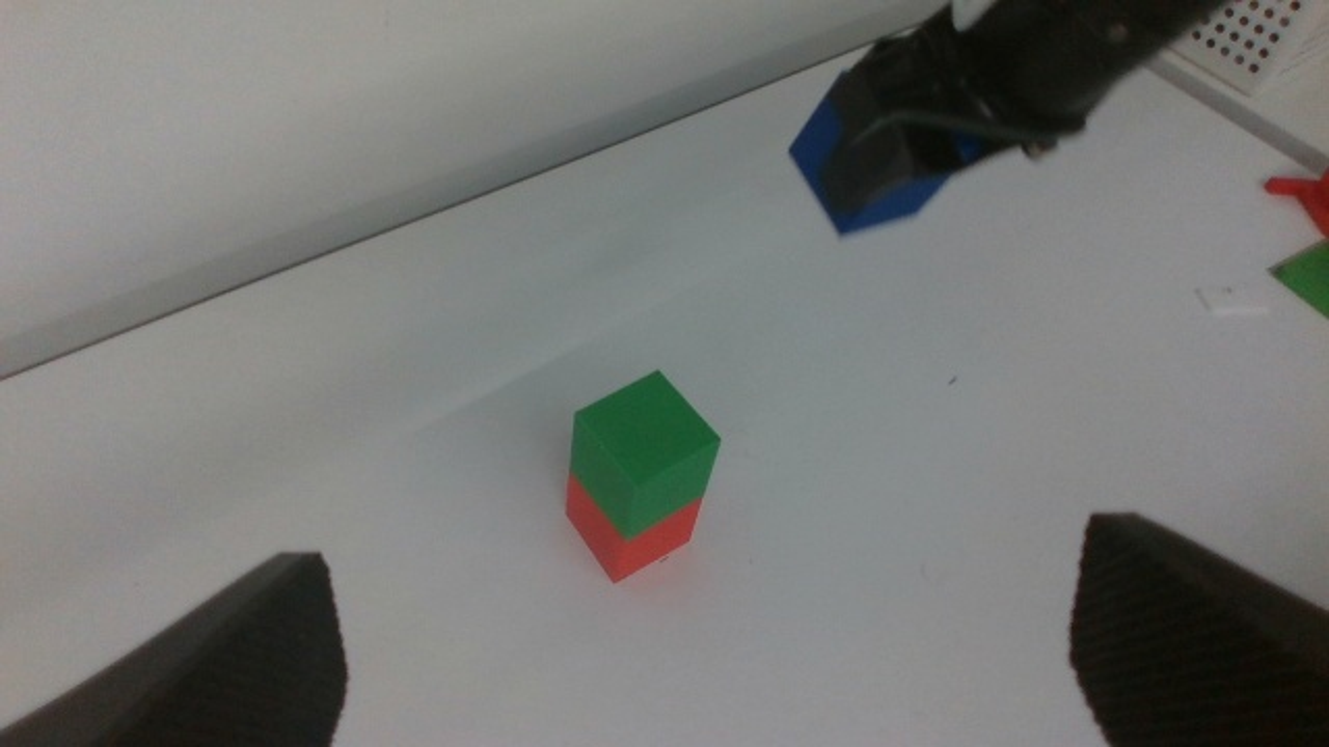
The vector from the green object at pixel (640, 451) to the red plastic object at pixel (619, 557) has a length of 6.8 centimetres.
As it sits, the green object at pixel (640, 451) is 9.5 centimetres tall.
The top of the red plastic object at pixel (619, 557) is 3.7 centimetres above the table.
